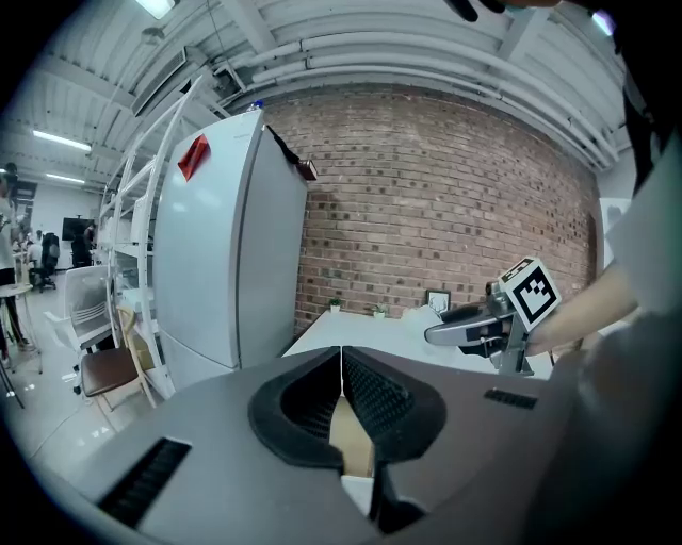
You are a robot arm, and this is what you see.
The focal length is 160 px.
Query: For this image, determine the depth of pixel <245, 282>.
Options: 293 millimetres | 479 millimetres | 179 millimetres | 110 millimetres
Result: 479 millimetres
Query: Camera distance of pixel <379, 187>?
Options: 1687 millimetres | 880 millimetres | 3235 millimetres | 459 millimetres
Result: 880 millimetres
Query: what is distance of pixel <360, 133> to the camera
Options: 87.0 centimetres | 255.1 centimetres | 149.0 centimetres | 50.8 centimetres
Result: 87.0 centimetres
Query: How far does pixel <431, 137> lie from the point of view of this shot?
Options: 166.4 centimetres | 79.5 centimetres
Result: 79.5 centimetres
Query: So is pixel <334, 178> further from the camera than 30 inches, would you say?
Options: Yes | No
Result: Yes
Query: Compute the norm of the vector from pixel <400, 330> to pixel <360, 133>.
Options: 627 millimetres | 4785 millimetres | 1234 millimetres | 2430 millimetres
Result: 1234 millimetres
